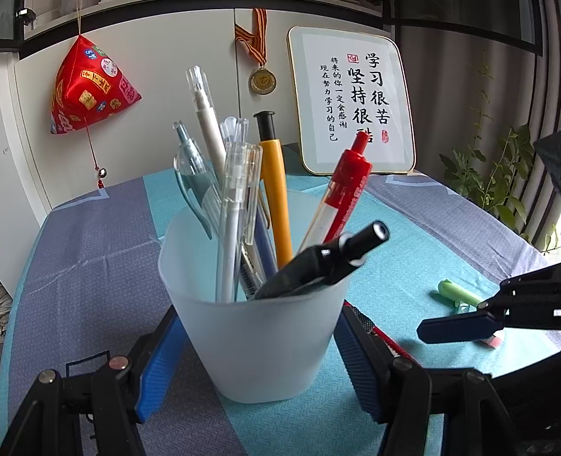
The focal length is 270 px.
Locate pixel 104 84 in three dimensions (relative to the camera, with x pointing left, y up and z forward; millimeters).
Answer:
(301, 257, 340)

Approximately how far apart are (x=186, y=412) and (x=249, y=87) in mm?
635

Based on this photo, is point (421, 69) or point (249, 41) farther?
point (421, 69)

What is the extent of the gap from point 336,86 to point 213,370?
1.240 ft

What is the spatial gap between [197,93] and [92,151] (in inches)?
21.29

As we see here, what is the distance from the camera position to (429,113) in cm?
71.8

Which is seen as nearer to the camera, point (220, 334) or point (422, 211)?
point (220, 334)

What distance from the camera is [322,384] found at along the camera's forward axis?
134mm

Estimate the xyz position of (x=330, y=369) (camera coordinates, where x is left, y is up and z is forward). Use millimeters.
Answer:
(-31, -84, 142)

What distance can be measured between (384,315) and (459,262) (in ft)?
0.38

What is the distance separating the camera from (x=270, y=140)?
10.9cm

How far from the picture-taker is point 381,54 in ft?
1.13

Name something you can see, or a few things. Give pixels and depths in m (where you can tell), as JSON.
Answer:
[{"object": "frosted white pen cup", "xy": [263, 332], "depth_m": 0.078}, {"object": "potted plant", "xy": [489, 175]}]

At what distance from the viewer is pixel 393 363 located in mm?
73

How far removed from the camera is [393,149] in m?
0.37

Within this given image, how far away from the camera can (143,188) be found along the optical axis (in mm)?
340

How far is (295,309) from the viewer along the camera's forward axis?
2.91 inches

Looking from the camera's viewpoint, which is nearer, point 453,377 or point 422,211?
point 453,377
